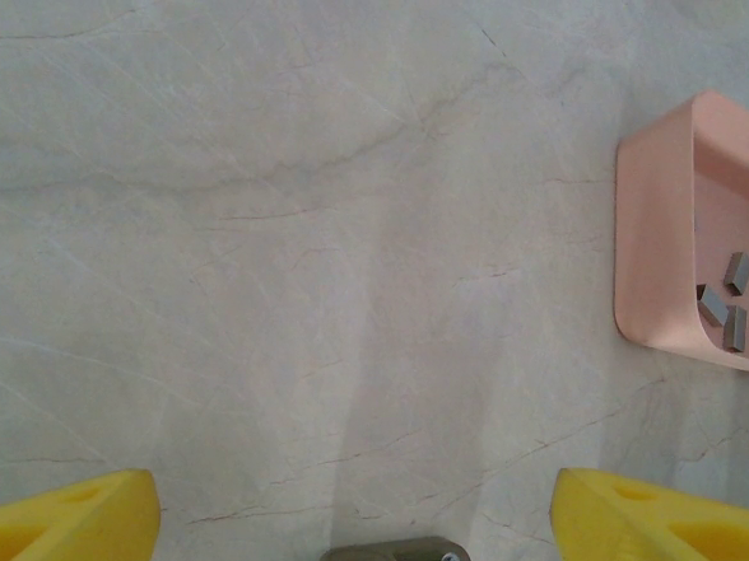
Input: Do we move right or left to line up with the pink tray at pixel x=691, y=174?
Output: Right
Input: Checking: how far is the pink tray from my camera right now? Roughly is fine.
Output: 23 centimeters
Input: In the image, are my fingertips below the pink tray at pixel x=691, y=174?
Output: Yes
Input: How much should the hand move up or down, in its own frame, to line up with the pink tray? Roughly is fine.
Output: Up 3 centimeters
